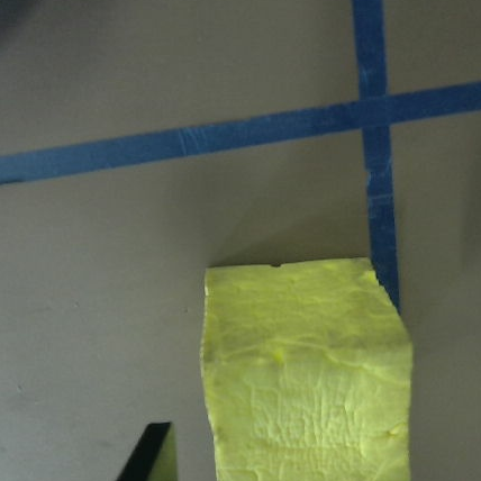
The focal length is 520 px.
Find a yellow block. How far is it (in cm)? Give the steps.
Location: (307, 344)
Edges: (204, 391), (409, 377)
Span in the image = sqrt((409 - 204)^2 + (391 - 377)^2) = 205 px
Real span ≈ 5.8 cm
Distance from the camera = focal length * real span / span in the image = 520 * 5.8 / 205 = 14.7 cm
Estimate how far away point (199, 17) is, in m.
0.160
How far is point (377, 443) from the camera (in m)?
0.156
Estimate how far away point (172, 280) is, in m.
0.194
